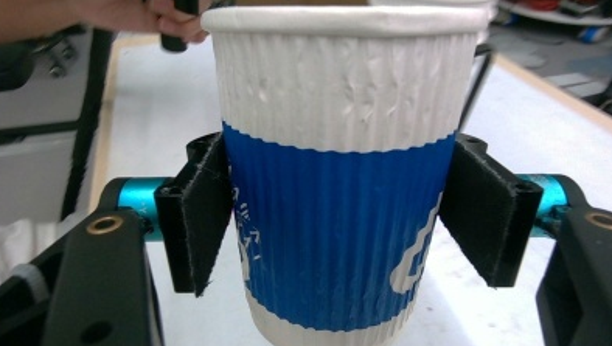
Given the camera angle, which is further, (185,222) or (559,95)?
(559,95)

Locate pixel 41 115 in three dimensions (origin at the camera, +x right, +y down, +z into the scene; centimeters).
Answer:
(-111.1, -24.1, 140.6)

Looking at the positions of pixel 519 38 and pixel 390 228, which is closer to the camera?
pixel 390 228

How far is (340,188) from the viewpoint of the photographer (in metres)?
0.065

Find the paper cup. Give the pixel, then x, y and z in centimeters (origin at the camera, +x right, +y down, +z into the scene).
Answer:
(337, 180), at (0.6, 0.1, 6.5)

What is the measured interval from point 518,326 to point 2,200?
137.8 cm

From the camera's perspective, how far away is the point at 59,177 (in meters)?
1.135

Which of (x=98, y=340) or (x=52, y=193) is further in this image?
(x=52, y=193)

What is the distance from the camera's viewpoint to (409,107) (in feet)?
0.202

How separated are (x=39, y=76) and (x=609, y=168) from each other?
214.6 cm

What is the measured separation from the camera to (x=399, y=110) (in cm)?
6.1

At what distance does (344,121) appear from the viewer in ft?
0.195

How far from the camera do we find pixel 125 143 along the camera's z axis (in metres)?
0.331

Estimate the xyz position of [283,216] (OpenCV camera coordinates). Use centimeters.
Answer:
(-0.5, 0.9, 7.1)

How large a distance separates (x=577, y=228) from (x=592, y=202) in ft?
0.976

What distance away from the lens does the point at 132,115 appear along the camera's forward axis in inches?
14.37

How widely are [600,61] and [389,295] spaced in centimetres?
276.9

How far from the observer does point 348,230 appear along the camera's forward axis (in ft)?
0.228
